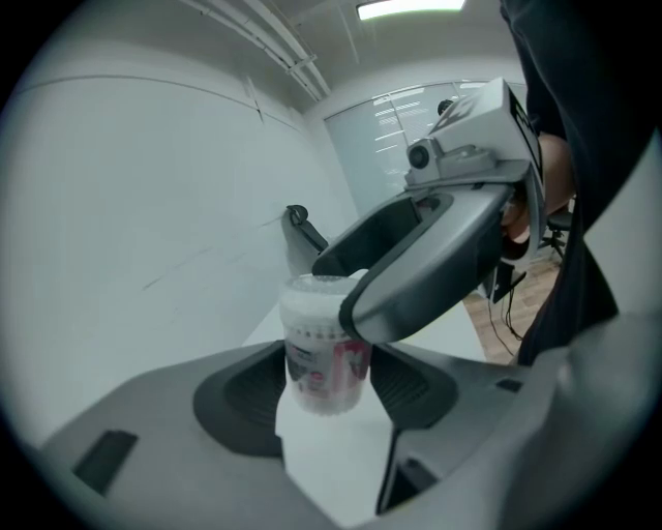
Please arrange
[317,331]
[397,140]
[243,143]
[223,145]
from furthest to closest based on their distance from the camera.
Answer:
[397,140], [243,143], [223,145], [317,331]

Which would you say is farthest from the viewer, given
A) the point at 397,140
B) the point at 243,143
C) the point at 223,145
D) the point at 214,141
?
the point at 397,140

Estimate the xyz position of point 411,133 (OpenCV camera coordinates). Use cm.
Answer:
(124.0, -202.8, 180.3)

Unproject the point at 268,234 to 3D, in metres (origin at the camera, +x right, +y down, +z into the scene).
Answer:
(-0.413, -0.207, 0.995)

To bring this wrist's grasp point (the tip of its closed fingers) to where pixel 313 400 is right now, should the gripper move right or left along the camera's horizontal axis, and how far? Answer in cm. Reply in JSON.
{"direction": "left", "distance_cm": 1.7}

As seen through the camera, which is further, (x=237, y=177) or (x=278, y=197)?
(x=278, y=197)

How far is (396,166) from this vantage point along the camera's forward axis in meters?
2.103

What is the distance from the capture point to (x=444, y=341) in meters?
0.258

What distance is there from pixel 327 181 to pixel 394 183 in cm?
108.8

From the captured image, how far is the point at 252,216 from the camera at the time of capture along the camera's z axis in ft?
2.929

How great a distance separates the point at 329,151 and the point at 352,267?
2.800 m

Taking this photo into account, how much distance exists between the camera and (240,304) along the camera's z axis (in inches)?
28.02

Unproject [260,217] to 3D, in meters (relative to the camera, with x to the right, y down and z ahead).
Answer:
(-0.457, -0.310, 0.947)

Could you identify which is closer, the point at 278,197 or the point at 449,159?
the point at 449,159

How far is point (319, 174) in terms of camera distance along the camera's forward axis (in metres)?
2.084

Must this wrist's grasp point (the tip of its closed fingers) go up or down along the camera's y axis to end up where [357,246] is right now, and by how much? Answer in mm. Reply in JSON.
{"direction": "up", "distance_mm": 70}

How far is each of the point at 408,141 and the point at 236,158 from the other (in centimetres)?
242.8

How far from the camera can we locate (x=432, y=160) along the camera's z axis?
90mm

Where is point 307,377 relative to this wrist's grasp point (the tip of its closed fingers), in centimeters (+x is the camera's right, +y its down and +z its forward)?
(-2.0, 0.6, -3.8)

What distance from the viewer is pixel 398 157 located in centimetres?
203.6

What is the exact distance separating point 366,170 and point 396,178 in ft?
1.633

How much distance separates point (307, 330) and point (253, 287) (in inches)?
33.65

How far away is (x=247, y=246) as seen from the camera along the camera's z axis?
32.41 inches

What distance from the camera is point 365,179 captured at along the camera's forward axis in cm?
231.8

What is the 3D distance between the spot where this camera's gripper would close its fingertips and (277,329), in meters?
0.406

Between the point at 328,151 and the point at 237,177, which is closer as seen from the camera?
the point at 237,177

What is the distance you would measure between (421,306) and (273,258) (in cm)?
102.9
